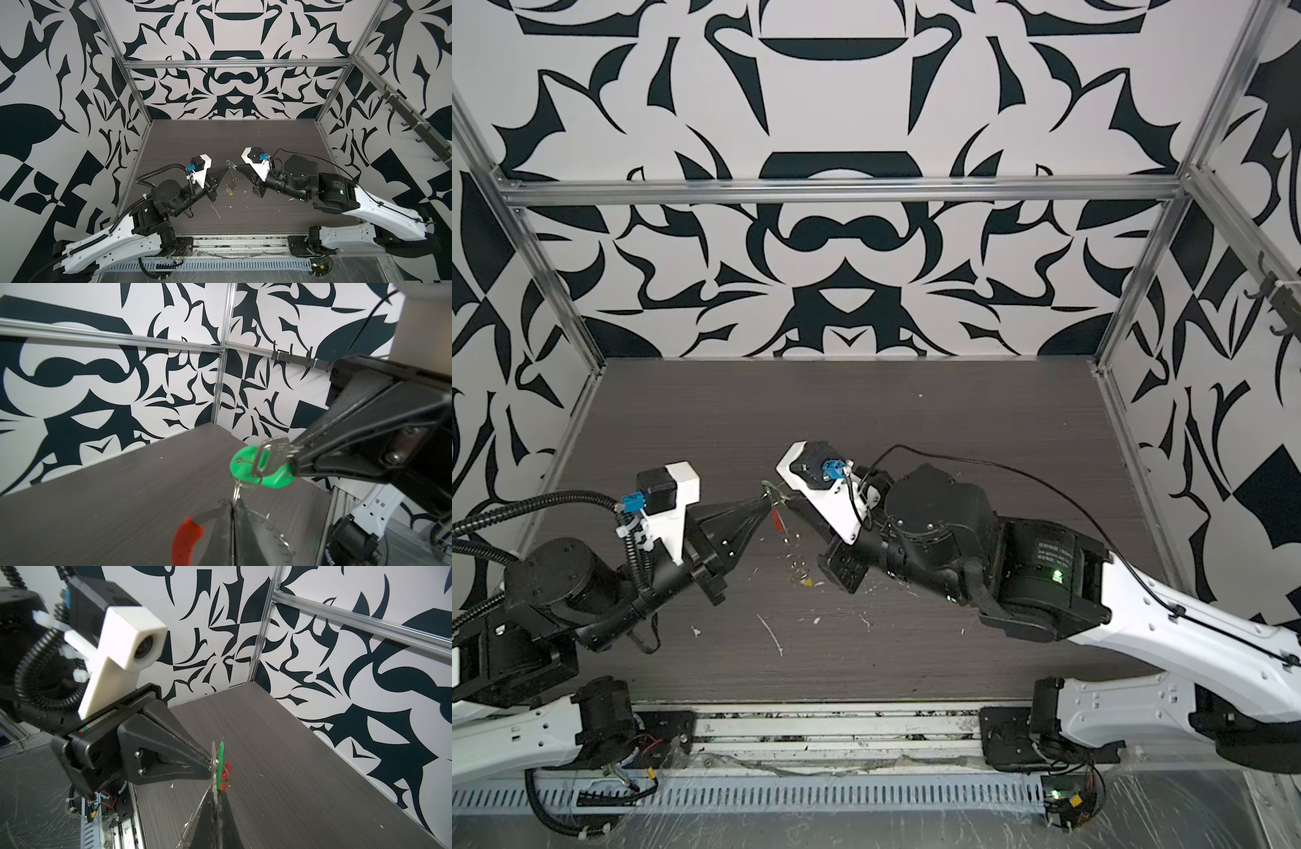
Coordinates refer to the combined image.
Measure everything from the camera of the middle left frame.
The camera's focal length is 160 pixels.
**I need to line up with the key at pixel (278, 452). How far sideways in centimeters?**
right by 2.6 cm

**wrist view, fingers at the key at pixel (278, 452), up or down?**
up

**Distance from the jaw tips to the key at pixel (278, 452) along the approach axis in centimeters?**
roughly 0.6 cm

